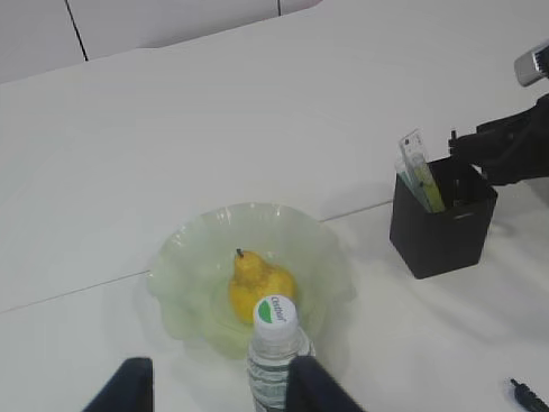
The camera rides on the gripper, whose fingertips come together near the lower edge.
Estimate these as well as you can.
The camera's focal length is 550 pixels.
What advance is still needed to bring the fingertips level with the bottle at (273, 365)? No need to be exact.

Approx. 0.26m.

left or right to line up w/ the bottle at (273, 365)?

Right.

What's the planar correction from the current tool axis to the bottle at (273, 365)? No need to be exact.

0.05m to the right / 0.16m down.

